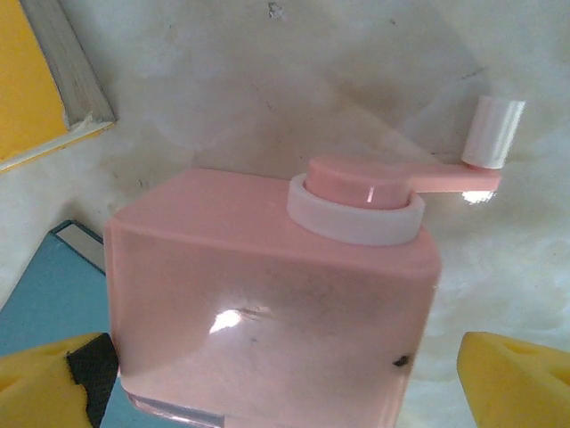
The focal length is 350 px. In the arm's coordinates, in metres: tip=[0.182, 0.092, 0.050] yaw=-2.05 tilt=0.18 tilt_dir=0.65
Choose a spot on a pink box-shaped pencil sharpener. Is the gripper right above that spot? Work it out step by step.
Pink box-shaped pencil sharpener: pixel (267, 285)
Where the gripper would land: (287, 350)
Gap right in the image ~ -0.003 m
Gap up in the image ~ 0.025 m
Image right, in the arm's axes = (cos(yaw), sin(yaw)) = (cos(-2.05), sin(-2.05)) = (-0.461, -0.887)
Image up, in the arm's axes = (-sin(yaw), cos(yaw)) = (0.887, -0.461)
Move = gap right * image right + gap up * image up = -0.003 * (-0.461, -0.887) + 0.025 * (0.887, -0.461) = (0.024, -0.009) m
Goal = tip + move = (0.182, 0.092) + (0.024, -0.009) = (0.206, 0.083) m
Distance to move = sqrt(0.024**2 + (-0.009)**2) = 0.026 m
Lined up (within 0.02 m)? 0.026 >= 0.02, so no
